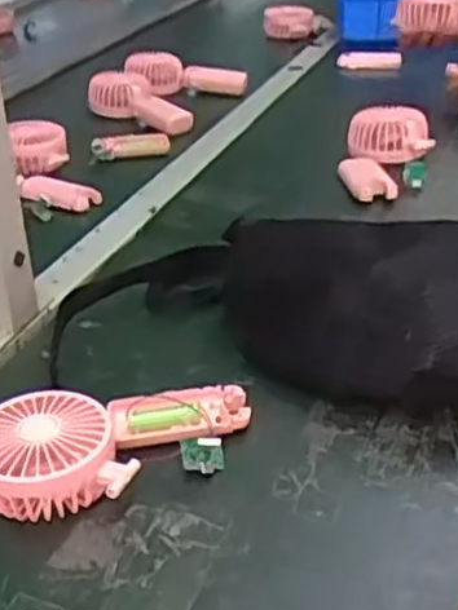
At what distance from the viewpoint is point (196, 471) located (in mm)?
529

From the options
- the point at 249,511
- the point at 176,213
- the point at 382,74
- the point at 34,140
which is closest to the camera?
the point at 249,511

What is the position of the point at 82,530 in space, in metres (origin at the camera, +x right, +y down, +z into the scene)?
(-0.087, 0.134, 0.501)

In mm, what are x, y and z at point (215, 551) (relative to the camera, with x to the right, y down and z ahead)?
(-8, 140, 480)

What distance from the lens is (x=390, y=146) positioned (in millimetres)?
959

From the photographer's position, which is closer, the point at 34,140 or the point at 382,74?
the point at 34,140

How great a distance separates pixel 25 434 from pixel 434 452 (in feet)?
0.846

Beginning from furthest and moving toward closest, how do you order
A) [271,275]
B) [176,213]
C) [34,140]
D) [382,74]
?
1. [382,74]
2. [34,140]
3. [176,213]
4. [271,275]

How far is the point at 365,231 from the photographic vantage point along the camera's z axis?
63.9 centimetres

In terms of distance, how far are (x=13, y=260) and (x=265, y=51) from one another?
97.1 centimetres

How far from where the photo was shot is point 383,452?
55.2 centimetres

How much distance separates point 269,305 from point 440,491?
195 mm

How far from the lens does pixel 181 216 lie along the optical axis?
33.07 inches

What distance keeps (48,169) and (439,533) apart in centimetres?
64.5

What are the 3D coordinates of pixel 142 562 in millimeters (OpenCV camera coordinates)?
(-48, 145, 474)

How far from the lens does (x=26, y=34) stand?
5.027ft

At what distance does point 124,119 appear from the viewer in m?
1.124

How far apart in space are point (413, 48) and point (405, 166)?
40.0cm

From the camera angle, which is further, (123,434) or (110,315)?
(110,315)

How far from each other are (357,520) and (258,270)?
23.5 centimetres

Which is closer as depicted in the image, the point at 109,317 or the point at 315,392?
the point at 315,392

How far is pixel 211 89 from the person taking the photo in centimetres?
121.8

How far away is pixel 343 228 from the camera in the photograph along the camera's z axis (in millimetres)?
648
